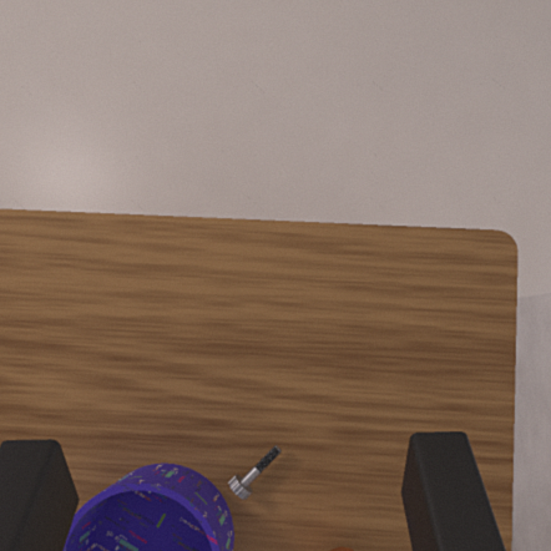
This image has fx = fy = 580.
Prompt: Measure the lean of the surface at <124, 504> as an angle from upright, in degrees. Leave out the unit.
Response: 90

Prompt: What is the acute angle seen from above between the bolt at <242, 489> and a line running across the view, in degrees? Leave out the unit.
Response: 45

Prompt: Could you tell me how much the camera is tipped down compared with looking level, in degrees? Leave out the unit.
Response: 83

